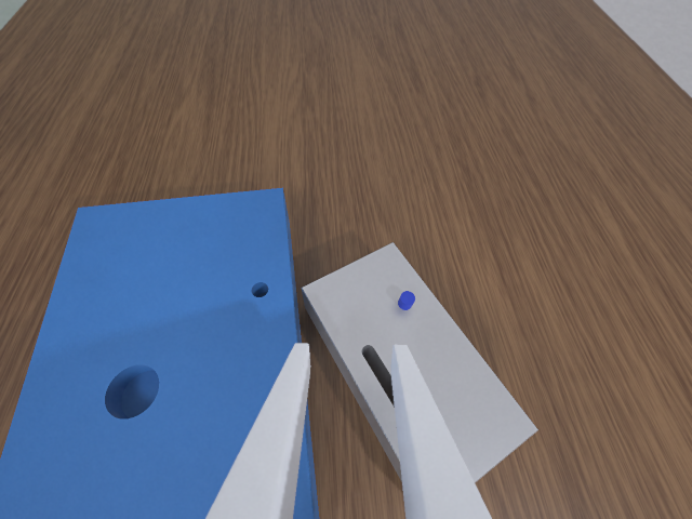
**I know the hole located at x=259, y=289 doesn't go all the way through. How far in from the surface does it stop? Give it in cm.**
1.5

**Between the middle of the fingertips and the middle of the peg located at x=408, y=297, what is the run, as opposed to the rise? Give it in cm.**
5.3

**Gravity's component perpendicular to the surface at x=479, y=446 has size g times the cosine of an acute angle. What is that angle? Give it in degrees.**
0

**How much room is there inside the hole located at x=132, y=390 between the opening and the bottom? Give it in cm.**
1.4

